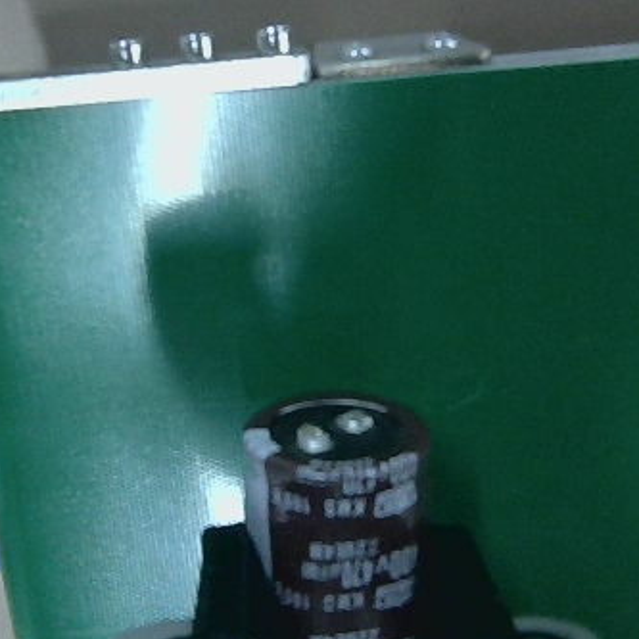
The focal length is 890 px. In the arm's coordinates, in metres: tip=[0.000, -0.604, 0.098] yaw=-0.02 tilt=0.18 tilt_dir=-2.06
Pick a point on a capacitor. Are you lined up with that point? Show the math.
Capacitor: at (334, 461)
Where the gripper would land: (334, 580)
Offset right in the image ≈ 0.000 m
Offset up in the image ≈ 0.032 m
Image right, in the arm's axes = (cos(yaw), sin(yaw)) = (cos(-0.02), sin(-0.02)) = (1.000, -0.020)
Image up, in the arm's axes = (-sin(yaw), cos(yaw)) = (0.020, 1.000)
Move = offset right × image right + offset up × image up = 0.000 × (1.000, -0.020) + 0.032 × (0.020, 1.000) = (0.001, 0.032) m
Target = tip + move = (0.000, -0.604) + (0.001, 0.032) = (0.001, -0.572) m
Distance to move = √(0.001² + 0.032²) = 0.032 m
Lined up (within 0.02 m)? 0.032 ≥ 0.02, so no
